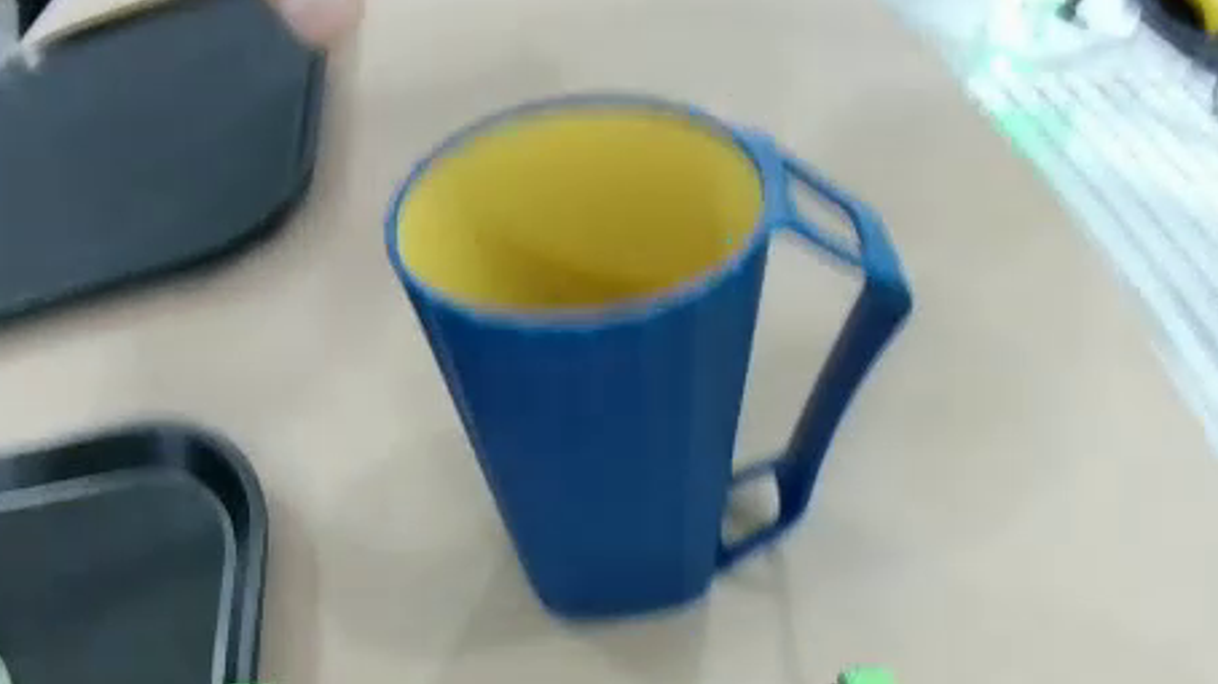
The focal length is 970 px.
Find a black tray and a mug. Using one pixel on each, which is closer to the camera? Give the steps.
Black tray: pixel (127, 162), depth ≈ 46.1 cm
Mug: pixel (580, 240), depth ≈ 23.7 cm
Comparison: 23.7 < 46.1
Closer to the camera: mug
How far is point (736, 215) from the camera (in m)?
0.200
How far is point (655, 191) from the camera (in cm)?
22.1
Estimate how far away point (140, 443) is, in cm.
31.3
